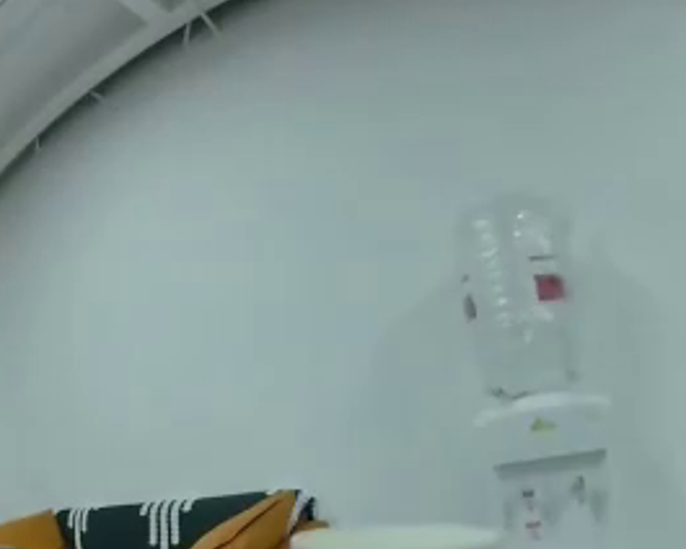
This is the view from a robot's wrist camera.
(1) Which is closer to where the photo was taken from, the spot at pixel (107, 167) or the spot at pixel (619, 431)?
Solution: The spot at pixel (619, 431).
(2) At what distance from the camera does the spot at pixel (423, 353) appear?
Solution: 1.17 metres.
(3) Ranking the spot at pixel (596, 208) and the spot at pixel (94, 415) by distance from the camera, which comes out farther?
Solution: The spot at pixel (94, 415).
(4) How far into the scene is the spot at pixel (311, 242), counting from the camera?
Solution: 1.39 metres.
